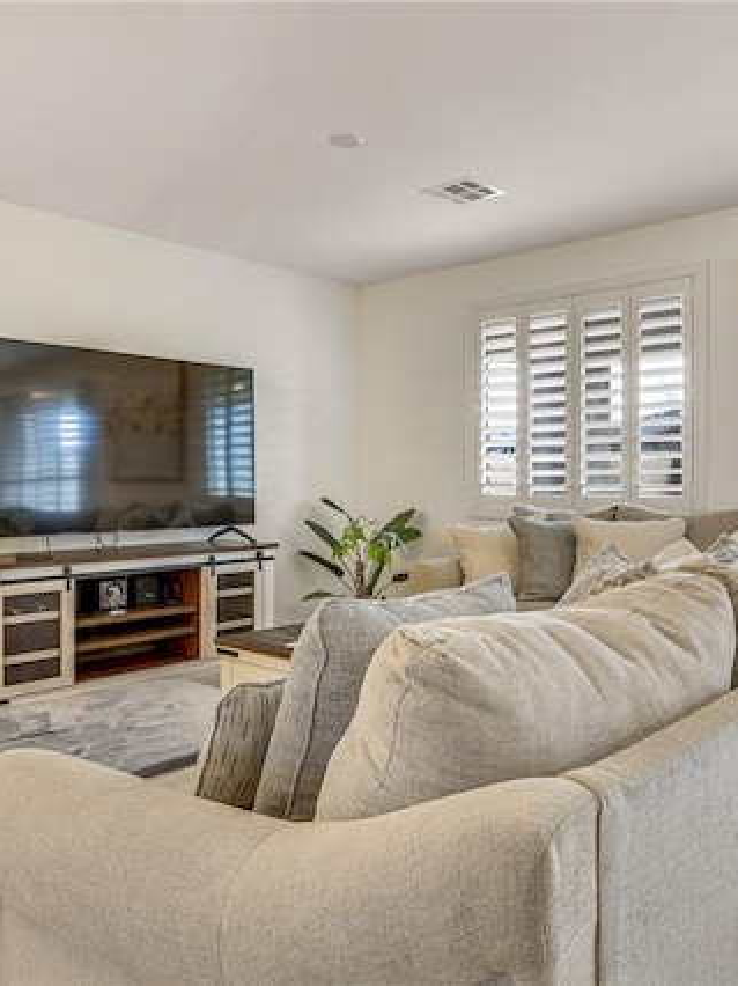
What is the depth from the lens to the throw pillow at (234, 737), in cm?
119.2
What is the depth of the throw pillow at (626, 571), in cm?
156.5
